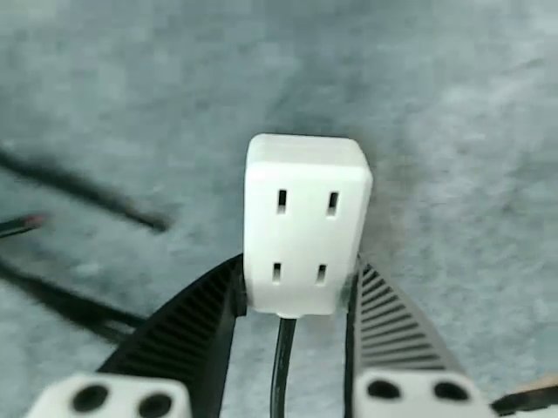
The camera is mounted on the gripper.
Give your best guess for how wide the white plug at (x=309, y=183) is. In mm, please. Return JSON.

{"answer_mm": 29}

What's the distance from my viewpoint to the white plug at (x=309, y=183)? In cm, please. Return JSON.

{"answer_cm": 8.9}

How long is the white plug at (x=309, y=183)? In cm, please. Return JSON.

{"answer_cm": 5.1}

